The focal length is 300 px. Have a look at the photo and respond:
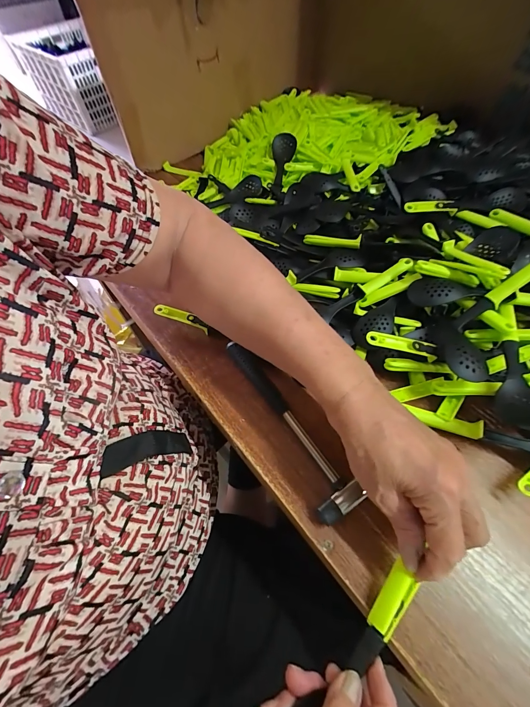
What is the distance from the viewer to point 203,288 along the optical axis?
272mm

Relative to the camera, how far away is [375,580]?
0.798 ft

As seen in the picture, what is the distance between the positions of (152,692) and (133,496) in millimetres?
264

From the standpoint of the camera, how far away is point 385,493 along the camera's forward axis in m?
0.209

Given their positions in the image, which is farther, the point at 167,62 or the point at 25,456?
the point at 167,62

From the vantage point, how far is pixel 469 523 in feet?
0.673

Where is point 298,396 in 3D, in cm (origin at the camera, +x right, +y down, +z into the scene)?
(3.7, 4.7, 33.0)

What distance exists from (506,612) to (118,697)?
0.398 metres

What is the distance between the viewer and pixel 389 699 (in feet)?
0.651

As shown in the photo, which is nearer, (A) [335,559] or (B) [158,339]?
(A) [335,559]

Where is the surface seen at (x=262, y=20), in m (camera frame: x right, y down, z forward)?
(-0.004, -0.582, 0.532)

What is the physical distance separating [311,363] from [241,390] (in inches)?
4.84

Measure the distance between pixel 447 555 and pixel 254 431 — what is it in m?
0.180

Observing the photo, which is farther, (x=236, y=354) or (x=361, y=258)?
(x=361, y=258)

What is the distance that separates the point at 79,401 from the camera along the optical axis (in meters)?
0.208

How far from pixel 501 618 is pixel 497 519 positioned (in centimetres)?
7.0

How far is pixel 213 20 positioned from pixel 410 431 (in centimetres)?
77.2

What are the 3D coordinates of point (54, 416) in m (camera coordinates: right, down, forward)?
(-0.129, 0.039, 0.187)

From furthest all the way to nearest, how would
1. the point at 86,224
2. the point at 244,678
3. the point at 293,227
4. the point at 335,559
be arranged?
the point at 293,227 > the point at 244,678 > the point at 335,559 > the point at 86,224

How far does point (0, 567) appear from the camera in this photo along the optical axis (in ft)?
0.519

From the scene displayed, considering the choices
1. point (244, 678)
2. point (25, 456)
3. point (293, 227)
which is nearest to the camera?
point (25, 456)

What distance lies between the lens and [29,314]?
177 millimetres

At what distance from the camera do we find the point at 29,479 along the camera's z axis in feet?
0.564
